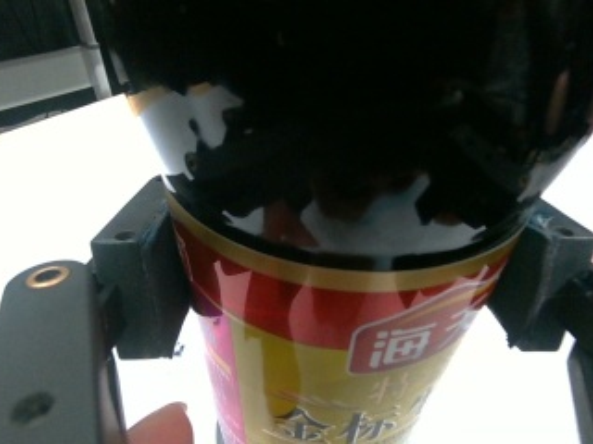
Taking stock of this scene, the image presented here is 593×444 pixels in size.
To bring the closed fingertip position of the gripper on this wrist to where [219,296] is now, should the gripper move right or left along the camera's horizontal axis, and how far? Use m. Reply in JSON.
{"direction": "left", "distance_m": 0.021}

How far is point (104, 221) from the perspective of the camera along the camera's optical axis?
35.7cm

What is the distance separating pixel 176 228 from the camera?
76 millimetres

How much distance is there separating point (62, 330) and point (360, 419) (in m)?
0.06

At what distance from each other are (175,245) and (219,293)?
2.1 cm

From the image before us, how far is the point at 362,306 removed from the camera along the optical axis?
6.6cm

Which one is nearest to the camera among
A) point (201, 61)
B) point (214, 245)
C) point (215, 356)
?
point (201, 61)

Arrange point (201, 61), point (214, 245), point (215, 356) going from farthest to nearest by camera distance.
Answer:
point (215, 356) > point (214, 245) > point (201, 61)

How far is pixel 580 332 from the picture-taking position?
76 mm

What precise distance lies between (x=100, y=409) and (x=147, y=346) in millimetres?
34

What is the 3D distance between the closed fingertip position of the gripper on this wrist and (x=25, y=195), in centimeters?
31.5

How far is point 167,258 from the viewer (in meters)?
0.09

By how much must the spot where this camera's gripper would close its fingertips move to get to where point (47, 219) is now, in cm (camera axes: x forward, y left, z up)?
(20.6, 20.0, -0.2)

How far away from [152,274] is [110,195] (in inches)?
14.52

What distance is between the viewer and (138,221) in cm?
8.3

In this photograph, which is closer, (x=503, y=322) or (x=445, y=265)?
(x=445, y=265)

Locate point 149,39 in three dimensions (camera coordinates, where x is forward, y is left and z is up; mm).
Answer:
(49, 18, 22)

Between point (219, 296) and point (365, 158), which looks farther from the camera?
point (219, 296)

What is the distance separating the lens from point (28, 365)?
0.06m

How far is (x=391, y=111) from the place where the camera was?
0.152 ft

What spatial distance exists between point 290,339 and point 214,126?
0.04 metres

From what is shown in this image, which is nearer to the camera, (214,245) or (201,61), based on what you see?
(201,61)

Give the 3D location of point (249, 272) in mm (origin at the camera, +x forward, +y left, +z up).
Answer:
(67, 8, -8)

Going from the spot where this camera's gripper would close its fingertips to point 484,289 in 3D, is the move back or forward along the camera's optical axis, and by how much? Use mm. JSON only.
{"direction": "back", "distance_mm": 34}

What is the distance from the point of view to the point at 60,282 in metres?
0.07

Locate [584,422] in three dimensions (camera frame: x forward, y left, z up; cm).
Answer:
(6.8, -5.0, -3.5)

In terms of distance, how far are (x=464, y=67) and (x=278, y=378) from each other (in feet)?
0.21
